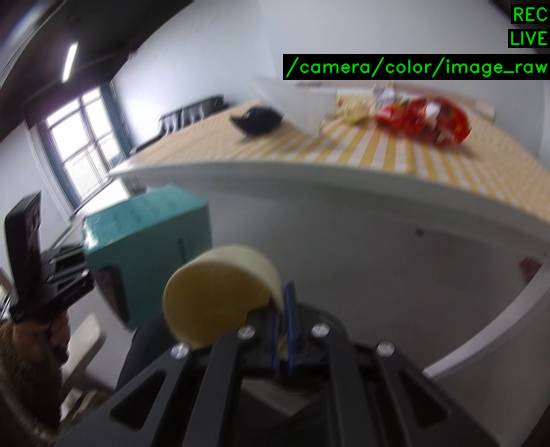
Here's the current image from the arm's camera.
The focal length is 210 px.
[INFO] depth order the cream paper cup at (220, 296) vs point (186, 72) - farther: Point (186, 72)
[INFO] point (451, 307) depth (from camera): 27.5 in
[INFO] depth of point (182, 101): 101.0 in
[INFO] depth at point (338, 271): 39.5 in
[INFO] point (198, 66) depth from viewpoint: 80.0 in
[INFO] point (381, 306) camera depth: 32.2 in
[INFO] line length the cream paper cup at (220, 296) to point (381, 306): 35.6 in
